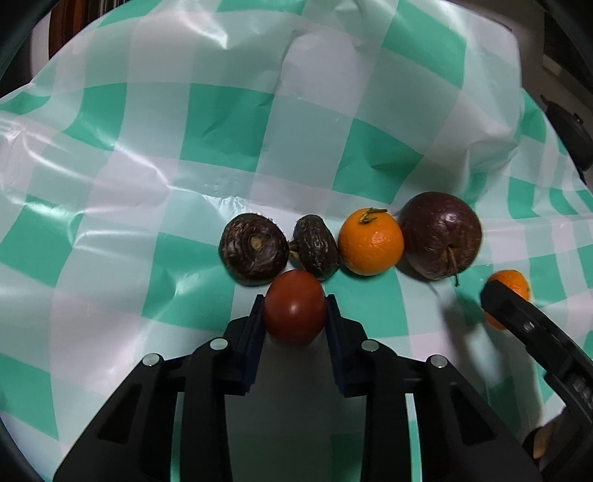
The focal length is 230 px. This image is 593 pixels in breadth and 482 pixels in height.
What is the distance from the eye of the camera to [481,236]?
12.3cm

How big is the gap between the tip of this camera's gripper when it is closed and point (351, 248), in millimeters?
47

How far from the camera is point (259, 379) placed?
4.08 inches

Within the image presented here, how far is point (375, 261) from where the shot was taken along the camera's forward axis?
0.430 ft

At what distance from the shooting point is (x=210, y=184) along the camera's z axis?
14.4cm

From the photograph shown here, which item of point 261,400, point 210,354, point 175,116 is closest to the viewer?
point 210,354

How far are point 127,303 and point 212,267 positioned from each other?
2.36 inches

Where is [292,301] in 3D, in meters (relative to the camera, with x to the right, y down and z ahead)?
(-0.002, 0.025, 0.100)

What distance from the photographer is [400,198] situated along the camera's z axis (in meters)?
0.171

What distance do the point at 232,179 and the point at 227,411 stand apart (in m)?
0.141

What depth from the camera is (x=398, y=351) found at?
0.392 ft

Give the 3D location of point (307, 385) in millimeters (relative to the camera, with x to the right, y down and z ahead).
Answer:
(5, 73, 105)

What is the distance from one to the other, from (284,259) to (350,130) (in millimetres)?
95

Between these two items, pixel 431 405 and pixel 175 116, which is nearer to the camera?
pixel 431 405

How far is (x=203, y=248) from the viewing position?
13.6cm

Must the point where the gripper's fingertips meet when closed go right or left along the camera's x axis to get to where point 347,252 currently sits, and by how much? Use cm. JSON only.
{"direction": "right", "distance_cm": 3.0}

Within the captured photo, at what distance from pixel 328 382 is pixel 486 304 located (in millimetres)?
98

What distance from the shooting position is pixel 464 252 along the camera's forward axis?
0.403 ft

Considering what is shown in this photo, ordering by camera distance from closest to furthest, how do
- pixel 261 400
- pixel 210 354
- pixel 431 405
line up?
pixel 431 405 < pixel 210 354 < pixel 261 400

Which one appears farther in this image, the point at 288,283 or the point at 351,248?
the point at 351,248

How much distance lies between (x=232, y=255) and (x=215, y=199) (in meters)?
0.051

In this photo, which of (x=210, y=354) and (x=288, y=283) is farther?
(x=288, y=283)

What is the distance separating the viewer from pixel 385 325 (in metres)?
0.131

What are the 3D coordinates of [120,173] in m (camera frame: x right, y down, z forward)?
(-0.119, -0.049, 0.114)

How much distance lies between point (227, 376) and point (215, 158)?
0.425 feet

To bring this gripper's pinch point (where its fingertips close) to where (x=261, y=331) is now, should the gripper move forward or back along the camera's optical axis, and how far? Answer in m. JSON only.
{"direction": "back", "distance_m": 0.035}

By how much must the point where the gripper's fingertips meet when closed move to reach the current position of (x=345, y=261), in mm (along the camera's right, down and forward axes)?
(30, -25, 11)
